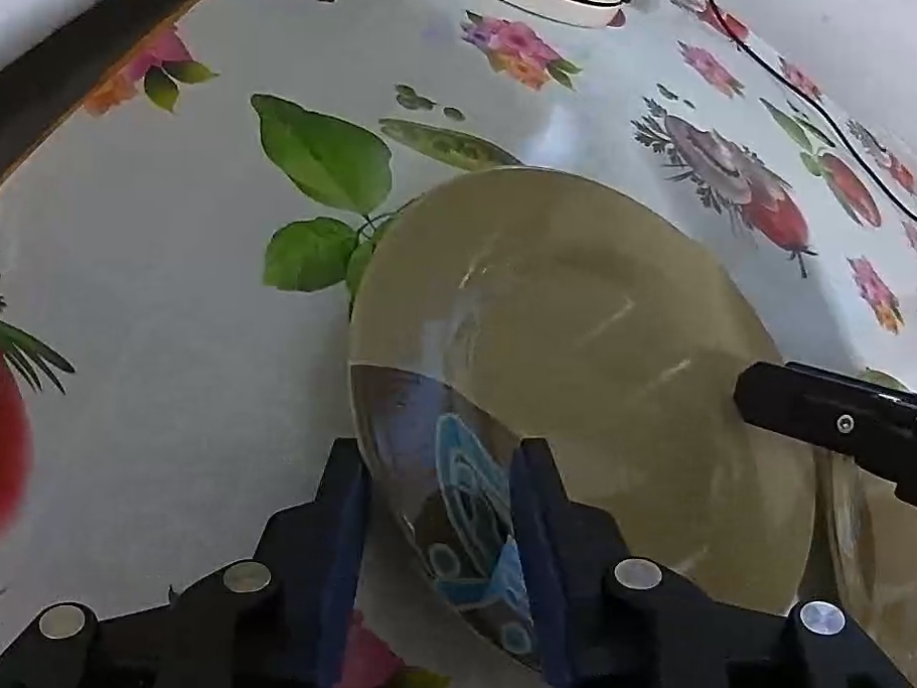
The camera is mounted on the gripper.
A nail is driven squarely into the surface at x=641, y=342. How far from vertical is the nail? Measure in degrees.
9°

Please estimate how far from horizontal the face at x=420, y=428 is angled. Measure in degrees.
13°

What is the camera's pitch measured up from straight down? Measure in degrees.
38°

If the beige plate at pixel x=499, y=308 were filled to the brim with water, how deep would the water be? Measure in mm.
12 millimetres

